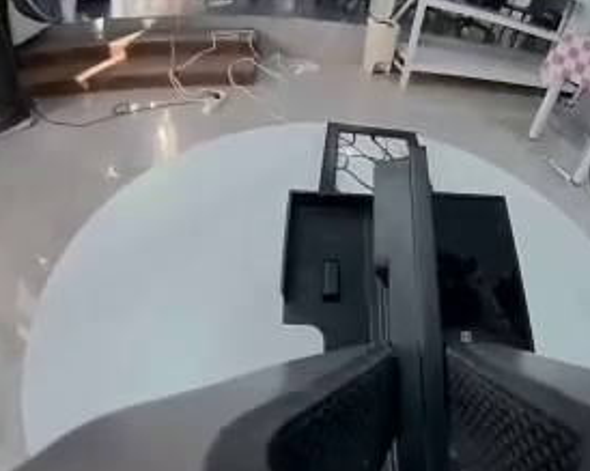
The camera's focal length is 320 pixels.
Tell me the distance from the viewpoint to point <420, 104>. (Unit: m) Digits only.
1.92
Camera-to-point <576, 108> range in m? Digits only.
2.21
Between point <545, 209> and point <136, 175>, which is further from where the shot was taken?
point <136, 175>
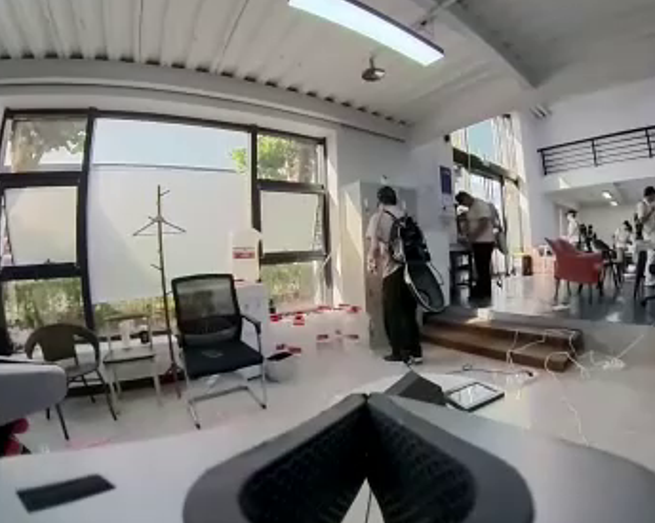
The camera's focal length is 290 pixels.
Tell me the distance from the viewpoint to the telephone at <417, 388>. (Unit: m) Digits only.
0.60
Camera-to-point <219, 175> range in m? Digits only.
2.94
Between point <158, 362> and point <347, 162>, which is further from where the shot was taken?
point <347, 162>
